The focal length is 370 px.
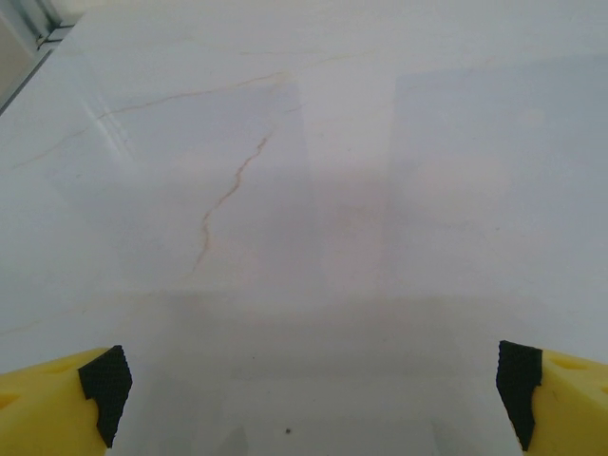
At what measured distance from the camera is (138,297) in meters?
0.170

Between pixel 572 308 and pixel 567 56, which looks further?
pixel 567 56

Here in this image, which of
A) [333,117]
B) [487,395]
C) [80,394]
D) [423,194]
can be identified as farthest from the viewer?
[333,117]

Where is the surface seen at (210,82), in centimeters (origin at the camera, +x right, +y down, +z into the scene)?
(-6.8, -10.5, 27.0)

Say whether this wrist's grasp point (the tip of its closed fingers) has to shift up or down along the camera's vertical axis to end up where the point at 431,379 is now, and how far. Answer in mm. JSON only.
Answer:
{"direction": "down", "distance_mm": 20}

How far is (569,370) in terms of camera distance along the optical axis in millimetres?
74

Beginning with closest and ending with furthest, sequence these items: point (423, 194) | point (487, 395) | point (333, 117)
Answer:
point (487, 395) → point (423, 194) → point (333, 117)

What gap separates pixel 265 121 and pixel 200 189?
0.063 m

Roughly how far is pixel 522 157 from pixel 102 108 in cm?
27.4

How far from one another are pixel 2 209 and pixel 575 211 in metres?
0.304

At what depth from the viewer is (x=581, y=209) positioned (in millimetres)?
169

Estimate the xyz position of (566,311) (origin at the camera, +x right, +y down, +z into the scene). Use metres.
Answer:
(0.101, 0.032, 0.143)

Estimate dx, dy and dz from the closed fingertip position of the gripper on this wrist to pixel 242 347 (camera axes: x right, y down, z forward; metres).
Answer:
(-0.026, 0.013, 0.057)

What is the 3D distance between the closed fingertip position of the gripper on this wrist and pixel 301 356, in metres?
0.054

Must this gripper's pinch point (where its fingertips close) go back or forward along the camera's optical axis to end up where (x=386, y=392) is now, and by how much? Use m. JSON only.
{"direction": "forward", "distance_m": 0.040}

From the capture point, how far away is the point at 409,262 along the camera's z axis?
0.537 feet

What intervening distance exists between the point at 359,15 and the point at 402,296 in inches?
9.87

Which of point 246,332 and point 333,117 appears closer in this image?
point 246,332

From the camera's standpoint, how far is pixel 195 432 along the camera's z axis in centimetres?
13.4

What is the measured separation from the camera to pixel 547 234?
0.536ft

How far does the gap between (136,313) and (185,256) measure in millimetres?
34

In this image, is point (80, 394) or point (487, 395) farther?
point (487, 395)

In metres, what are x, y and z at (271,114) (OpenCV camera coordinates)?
(-0.021, -0.072, 0.238)

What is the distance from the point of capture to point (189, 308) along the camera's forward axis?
16.4cm

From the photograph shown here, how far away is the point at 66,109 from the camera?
272 mm

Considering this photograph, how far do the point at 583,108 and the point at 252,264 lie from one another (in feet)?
0.664

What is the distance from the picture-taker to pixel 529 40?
25.3 centimetres
